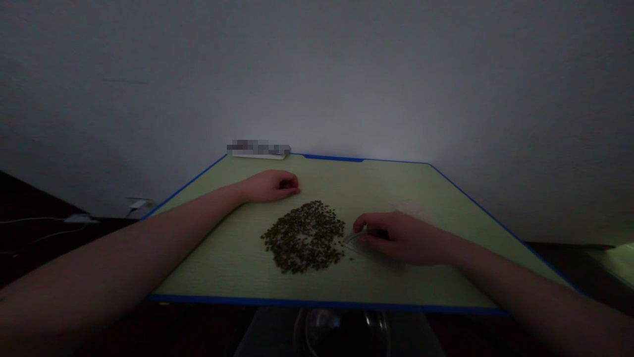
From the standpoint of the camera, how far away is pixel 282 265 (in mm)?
209

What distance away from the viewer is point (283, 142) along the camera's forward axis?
50.2cm

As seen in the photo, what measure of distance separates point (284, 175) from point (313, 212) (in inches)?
4.28

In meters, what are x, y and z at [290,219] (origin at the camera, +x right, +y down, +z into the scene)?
(-0.051, 0.090, 0.270)

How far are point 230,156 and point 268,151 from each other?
10.6cm

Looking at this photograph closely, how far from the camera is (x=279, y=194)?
307mm

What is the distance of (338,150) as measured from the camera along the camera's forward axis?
0.509m

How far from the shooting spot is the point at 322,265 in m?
0.214

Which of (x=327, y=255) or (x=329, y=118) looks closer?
(x=327, y=255)

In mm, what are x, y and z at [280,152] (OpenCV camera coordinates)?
(-120, -112, 481)

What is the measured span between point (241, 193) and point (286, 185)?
0.101 metres

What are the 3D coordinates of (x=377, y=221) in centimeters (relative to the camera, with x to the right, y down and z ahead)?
(7.9, 7.6, 21.9)

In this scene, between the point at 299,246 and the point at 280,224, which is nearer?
the point at 299,246

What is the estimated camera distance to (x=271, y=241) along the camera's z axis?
0.237 m

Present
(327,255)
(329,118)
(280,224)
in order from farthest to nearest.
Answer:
(329,118)
(280,224)
(327,255)

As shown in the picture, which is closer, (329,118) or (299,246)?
(299,246)

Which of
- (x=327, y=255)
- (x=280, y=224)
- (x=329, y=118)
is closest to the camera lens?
(x=327, y=255)

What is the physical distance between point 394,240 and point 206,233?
0.860 ft

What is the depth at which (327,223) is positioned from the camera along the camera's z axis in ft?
0.893

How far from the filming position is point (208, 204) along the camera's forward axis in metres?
0.232

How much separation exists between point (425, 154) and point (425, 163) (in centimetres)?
4.1

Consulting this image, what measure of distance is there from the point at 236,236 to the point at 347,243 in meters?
0.169

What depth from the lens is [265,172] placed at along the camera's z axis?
309mm
